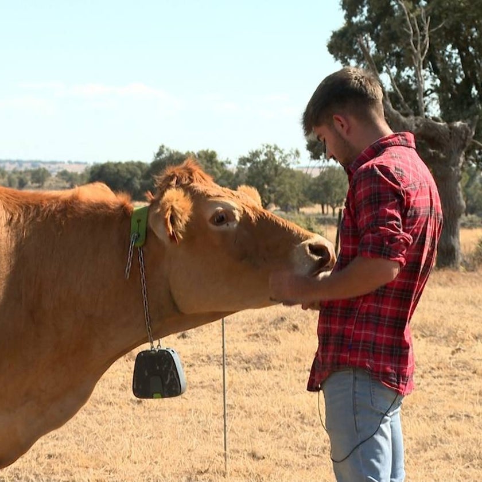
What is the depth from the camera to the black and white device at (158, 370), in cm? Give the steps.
Edges: (132, 382), (186, 382)
Physical span across the view ≈ 29.7 cm
Span in the image = 186 - 132 = 54 px
Focal length ≈ 820 px
Distance from the camera = focal length · physical span / span in the image = 820 · 29.7 / 54 = 451.0 cm
